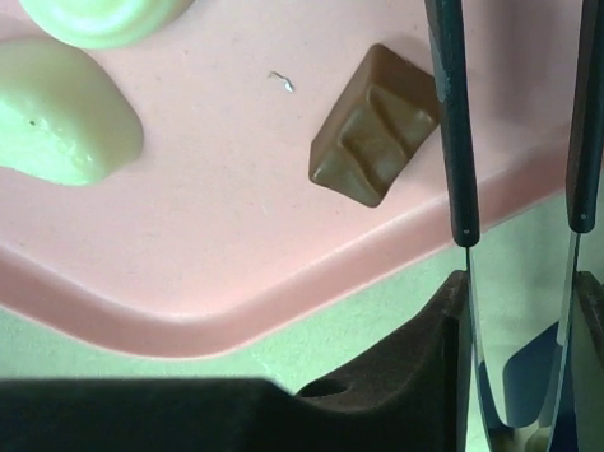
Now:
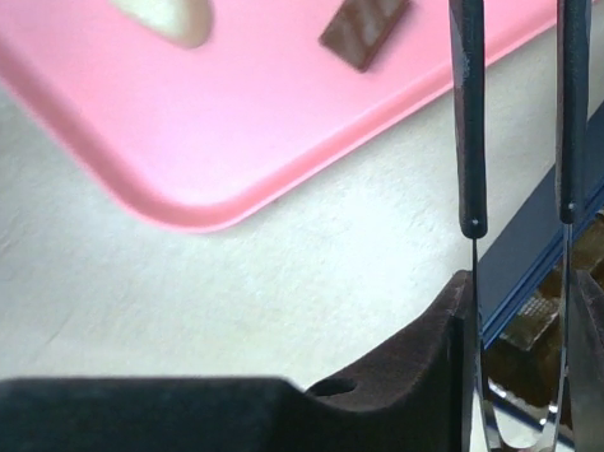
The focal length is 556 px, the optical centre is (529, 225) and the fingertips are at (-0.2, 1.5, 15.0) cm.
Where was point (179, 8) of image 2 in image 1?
[78, 147]
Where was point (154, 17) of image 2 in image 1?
[45, 169]
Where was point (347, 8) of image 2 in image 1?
[347, 137]
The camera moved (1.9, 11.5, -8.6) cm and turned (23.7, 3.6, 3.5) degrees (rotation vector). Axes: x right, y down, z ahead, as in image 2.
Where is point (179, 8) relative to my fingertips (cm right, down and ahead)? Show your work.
In image 1: (78, 147)
Lens distortion: small
Corrected for the turn = (78, 147) rotated by (-23.7, -3.6, -3.5) degrees = (0, 416)
Disparity in y = 416 - 8 = 408 px
Pixels from centre = 416 - 225 = 191 px
Depth = (focal length * move down - pixels from centre * move ahead) / disparity = (556 * 11.5 - 191 * (-8.6)) / 408 = (6394 - (-1642.6)) / 408 = 8036.6 / 408 = 19.7 cm
Right of the camera ~ -12.6 cm
Down from the camera ~ -7.8 cm
From the fingertips = (right, down, depth) - fingertips = (-12.6, -7.8, 19.7) - (-0.2, 1.5, 15.0) = (-12.4, -9.3, 4.7) cm
Between the fingers? no
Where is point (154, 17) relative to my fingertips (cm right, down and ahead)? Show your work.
In image 1: (45, 169)
Lens distortion: small
Corrected for the turn = (45, 169) rotated by (-23.7, -3.6, -3.5) degrees = (-48, 445)
Disparity in y = 445 - 17 = 428 px
Pixels from centre = 445 - 225 = 220 px
Depth = (focal length * move down - pixels from centre * move ahead) / disparity = (556 * 11.5 - 220 * (-8.6)) / 428 = (6394 - (-1892)) / 428 = 8286 / 428 = 19.4 cm
Right of the camera ~ -13.3 cm
Down from the camera ~ -7.4 cm
From the fingertips = (right, down, depth) - fingertips = (-13.3, -7.4, 19.4) - (-0.2, 1.5, 15.0) = (-13.1, -8.9, 4.4) cm
Between the fingers? no
